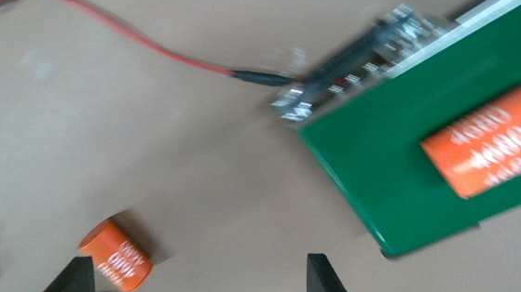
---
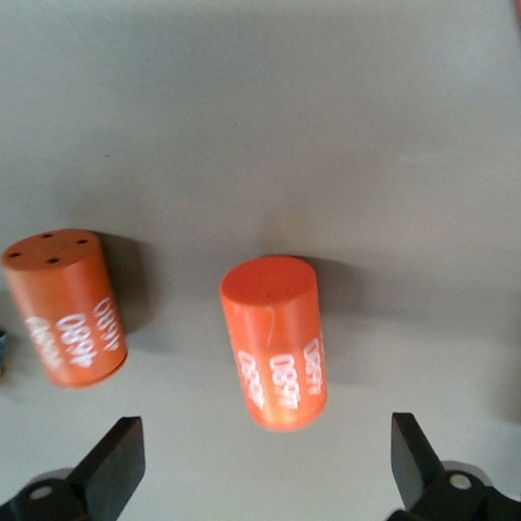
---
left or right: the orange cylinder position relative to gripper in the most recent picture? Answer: Left.
